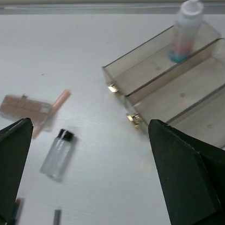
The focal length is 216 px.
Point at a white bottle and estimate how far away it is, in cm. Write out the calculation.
Position in the image: (186, 29)
Endpoints: (174, 25), (197, 32)
Apparent size = √((197 - 174)² + (32 - 25)²) = 24 px
Real size ≈ 4.3 cm
Depth = focal length · real size / apparent size = 216 · 4.3 / 24 = 38.7 cm
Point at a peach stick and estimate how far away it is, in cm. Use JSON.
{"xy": [61, 98], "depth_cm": 48.1}
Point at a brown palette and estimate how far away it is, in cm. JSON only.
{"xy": [24, 109], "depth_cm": 47.2}
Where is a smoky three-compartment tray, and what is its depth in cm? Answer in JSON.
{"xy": [178, 92], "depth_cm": 43.9}
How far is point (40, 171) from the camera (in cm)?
40.6
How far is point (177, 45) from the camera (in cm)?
41.6
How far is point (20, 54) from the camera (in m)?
0.57
